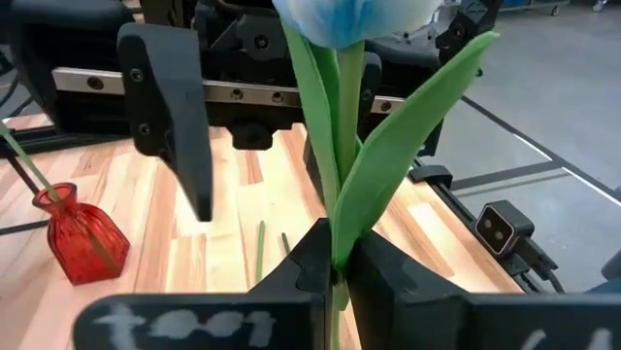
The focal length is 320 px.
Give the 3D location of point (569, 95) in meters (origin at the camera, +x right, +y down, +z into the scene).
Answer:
(2.176, -0.694, 2.633)

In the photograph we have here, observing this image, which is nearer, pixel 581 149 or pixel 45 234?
pixel 45 234

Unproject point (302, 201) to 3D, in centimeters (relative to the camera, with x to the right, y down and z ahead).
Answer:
(-1.4, 3.4, 44.5)

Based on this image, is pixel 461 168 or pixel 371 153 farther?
pixel 461 168

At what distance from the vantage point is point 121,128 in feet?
0.511

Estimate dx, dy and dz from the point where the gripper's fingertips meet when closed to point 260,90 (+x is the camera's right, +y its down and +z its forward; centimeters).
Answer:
(-3.6, -6.2, 4.5)

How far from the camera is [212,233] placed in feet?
1.327

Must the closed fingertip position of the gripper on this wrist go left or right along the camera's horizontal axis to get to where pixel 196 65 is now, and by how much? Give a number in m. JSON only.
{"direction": "left", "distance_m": 0.055}

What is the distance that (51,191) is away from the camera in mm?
305

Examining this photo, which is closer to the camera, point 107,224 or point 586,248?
point 107,224

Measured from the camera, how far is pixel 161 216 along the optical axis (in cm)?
43.3

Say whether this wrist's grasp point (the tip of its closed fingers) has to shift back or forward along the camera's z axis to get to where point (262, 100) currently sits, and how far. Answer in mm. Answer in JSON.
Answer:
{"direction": "forward", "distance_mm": 48}

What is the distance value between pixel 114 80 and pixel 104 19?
25 millimetres

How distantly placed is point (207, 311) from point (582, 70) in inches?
163.31

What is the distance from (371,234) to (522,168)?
2242 mm

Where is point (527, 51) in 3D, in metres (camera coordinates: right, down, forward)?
(2.454, -1.445, 3.548)

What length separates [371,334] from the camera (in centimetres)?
7.3

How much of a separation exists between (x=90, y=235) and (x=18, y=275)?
124 mm

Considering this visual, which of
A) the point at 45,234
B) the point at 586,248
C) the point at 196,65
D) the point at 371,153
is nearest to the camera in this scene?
the point at 371,153

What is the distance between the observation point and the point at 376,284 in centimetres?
6.7

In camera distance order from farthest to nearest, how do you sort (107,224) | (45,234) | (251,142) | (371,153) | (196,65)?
(45,234) → (107,224) → (251,142) → (196,65) → (371,153)

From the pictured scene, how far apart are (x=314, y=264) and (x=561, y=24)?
5.719m

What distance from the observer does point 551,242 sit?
146.6cm

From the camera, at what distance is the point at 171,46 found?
0.391 feet

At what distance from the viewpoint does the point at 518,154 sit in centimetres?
204.9

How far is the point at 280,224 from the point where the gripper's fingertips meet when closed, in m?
0.311

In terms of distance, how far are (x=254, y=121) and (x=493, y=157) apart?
221.6 centimetres
